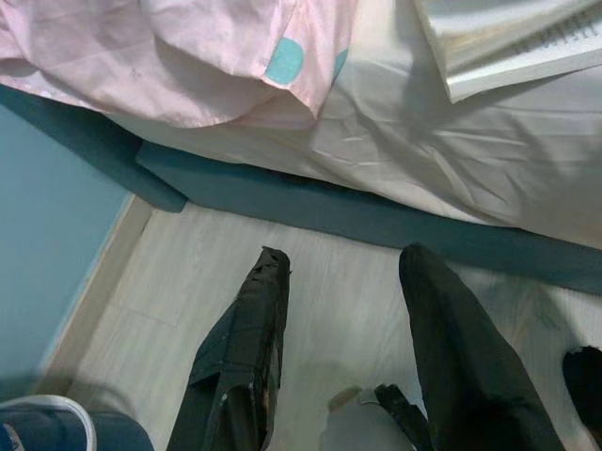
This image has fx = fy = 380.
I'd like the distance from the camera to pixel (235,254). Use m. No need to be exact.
around 0.74 m
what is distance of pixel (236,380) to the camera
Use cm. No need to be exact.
around 6 cm
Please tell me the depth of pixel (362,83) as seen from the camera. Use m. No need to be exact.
around 0.29 m
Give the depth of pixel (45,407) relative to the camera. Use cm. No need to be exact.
around 54 cm
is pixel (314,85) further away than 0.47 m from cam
nope
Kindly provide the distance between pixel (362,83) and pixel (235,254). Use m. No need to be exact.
around 0.51 m
